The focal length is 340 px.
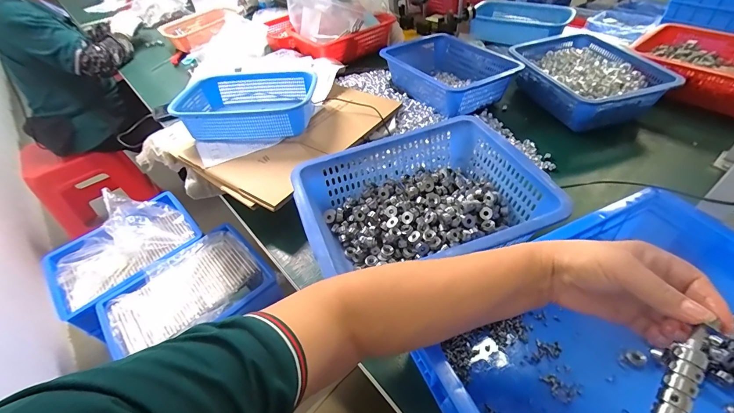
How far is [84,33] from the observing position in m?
1.454

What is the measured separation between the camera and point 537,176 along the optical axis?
20.45 inches

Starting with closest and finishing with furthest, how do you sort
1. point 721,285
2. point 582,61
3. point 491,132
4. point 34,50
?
point 721,285, point 491,132, point 582,61, point 34,50

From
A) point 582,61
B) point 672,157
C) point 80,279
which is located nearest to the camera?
point 672,157

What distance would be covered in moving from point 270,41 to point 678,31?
1.181m

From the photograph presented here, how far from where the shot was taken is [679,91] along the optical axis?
0.771m

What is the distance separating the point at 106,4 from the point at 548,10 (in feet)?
8.093

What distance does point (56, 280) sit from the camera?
42.89 inches

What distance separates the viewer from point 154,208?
1.202 m

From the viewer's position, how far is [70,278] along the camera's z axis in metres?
1.070

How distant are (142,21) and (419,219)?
5.206ft

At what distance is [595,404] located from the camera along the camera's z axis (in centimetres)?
38.5

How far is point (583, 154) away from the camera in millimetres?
725

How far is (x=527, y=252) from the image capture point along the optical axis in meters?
0.324

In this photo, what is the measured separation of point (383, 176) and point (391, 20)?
70.4 centimetres

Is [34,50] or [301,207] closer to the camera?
[301,207]

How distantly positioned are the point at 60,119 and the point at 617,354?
1917mm

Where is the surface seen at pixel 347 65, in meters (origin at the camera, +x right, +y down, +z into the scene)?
(-0.061, -0.449, 1.090)

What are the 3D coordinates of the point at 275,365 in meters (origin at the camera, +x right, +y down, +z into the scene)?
(-0.064, 0.111, 0.239)

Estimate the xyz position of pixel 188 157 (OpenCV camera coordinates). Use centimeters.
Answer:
(-36.8, -10.2, 70.3)

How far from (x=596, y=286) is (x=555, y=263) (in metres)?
0.036

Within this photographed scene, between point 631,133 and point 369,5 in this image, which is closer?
point 631,133

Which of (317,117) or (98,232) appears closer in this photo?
(317,117)
